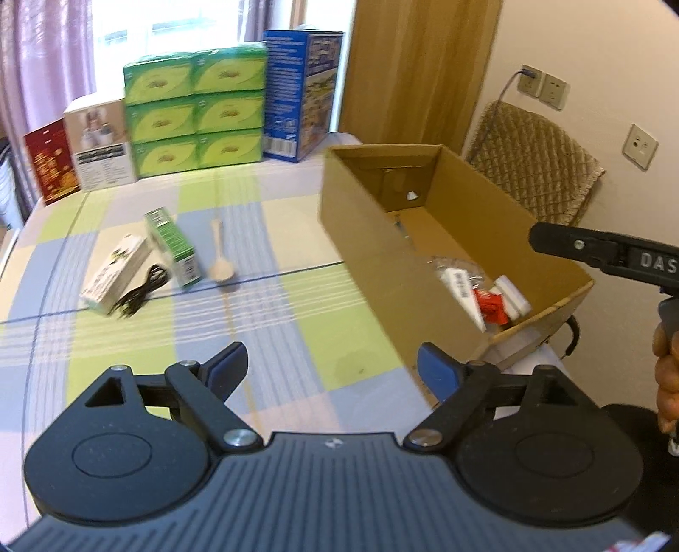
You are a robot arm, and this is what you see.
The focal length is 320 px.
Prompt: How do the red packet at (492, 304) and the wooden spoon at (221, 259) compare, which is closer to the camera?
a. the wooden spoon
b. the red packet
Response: b

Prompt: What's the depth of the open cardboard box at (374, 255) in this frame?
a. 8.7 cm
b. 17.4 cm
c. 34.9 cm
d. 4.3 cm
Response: c

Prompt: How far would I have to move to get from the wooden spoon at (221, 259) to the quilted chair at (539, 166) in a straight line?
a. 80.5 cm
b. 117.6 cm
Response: a

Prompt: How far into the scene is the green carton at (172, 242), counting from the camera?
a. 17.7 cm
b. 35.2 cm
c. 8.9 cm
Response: b

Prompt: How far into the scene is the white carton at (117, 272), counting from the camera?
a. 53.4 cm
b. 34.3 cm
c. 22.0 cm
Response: b

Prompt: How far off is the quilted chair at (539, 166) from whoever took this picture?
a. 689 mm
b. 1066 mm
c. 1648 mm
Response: a

